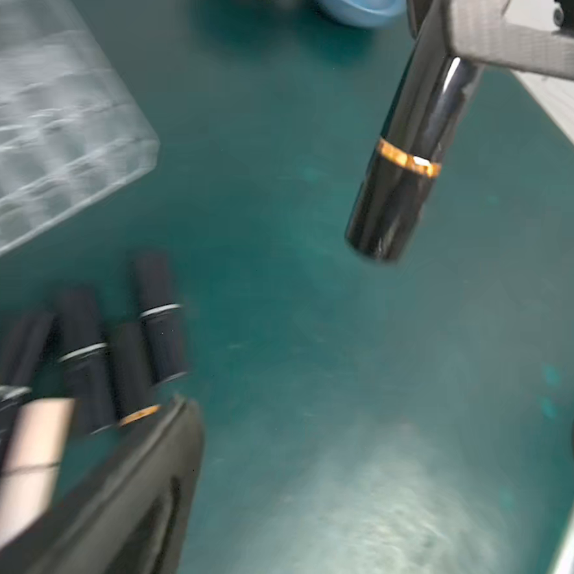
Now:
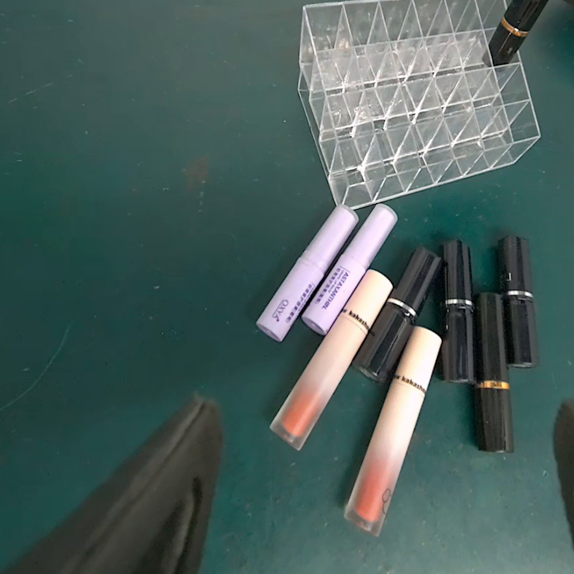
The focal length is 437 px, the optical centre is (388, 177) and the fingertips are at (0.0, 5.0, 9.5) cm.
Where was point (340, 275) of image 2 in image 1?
out of view
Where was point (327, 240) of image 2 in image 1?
out of view
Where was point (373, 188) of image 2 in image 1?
out of view
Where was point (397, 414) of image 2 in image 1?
[5, 517]
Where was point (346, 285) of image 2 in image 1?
out of view
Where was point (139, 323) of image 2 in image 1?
out of view
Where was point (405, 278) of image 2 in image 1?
[1, 358]
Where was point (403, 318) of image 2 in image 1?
[3, 404]
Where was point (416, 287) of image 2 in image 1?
[15, 363]
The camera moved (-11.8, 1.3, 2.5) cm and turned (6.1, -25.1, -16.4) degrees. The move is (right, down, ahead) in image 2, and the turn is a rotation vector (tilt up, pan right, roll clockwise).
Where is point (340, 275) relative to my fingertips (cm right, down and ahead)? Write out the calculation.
Same point in image 1: out of view, so can't triangulate
Depth by eye ≈ 24.8 cm
Right of the camera ≈ -2.7 cm
Down from the camera ≈ 5.2 cm
Offset = (right, down, depth) − fingertips = (-2.7, 5.2, 24.8) − (0.0, 5.0, 9.5) = (-2.7, 0.2, 15.3) cm
Between the fingers? no
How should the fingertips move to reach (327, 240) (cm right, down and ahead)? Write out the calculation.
Same point in image 1: out of view, so can't triangulate
Depth by eye ≈ 25.6 cm
Right of the camera ≈ -3.6 cm
Down from the camera ≈ 3.5 cm
Offset = (right, down, depth) − fingertips = (-3.6, 3.5, 25.6) − (0.0, 5.0, 9.5) = (-3.6, -1.5, 16.1) cm
Between the fingers? no
